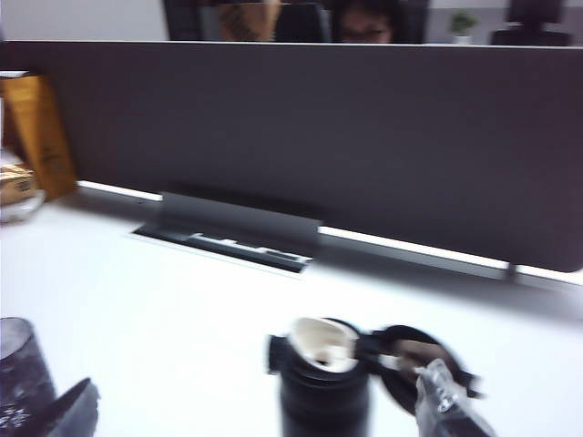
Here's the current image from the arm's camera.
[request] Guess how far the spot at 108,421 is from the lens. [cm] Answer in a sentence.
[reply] From the viewpoint of this photo, the spot at 108,421 is 45.0 cm away.
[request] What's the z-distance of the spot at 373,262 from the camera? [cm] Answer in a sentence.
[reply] The range from the camera to the spot at 373,262 is 72.0 cm.
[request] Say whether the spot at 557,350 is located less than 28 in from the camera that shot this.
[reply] Yes.
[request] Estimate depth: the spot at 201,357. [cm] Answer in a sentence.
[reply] The spot at 201,357 is at a depth of 53.1 cm.
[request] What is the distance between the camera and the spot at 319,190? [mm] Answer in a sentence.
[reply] Relative to the camera, the spot at 319,190 sits at a depth of 742 mm.
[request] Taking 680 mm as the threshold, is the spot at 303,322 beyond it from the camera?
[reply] No.
